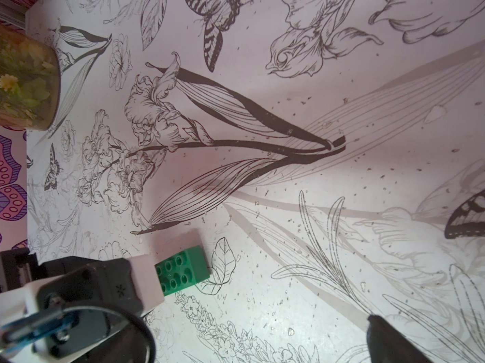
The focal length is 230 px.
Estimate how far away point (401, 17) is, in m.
0.142
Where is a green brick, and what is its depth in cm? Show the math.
Location: (181, 271)
Edges: (176, 254), (189, 286)
Size in the image = √((189 - 176)² + (286 - 254)²) = 35 px
Actual size ≈ 3.1 cm
Distance = focal length · actual size / size in the image = 230 · 3.1 / 35 = 20.4 cm
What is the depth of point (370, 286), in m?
0.155
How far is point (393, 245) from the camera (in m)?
0.148
